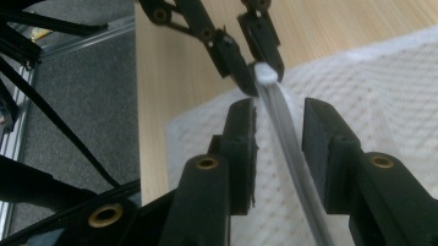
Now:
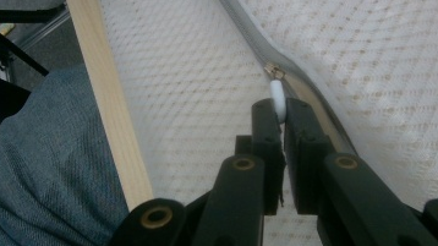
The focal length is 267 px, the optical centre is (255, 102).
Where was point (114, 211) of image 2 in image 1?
out of view
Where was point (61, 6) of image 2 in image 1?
[105, 26]
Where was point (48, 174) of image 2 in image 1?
out of view
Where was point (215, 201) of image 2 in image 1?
on the gripper
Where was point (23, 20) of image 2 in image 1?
[65, 30]
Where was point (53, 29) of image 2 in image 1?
[89, 45]
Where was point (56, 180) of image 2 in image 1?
out of view
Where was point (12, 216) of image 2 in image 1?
out of view
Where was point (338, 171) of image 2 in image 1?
on the gripper
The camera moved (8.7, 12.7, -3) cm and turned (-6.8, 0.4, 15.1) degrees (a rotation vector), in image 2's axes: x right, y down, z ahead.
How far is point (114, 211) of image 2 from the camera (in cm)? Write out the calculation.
Match in image 1: out of view, so can't triangulate
Depth by eye ≈ 23.1 cm
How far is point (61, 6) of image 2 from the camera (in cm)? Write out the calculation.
Match in image 1: (105, 26)
Lens distortion: small
Corrected for the turn = (105, 26) rotated by (6.8, -0.4, -15.1) degrees = (78, 35)
Disparity in y = 35 - 6 = 29 px
Pixels from centre = 35 - 102 = -67 px
Depth = (focal length × move down - pixels from centre × move ahead) / disparity = (267 × 12.7 - (-67) × (-3)) / 29 = (3390.9 - 201) / 29 = 3189.9 / 29 = 110.0 cm
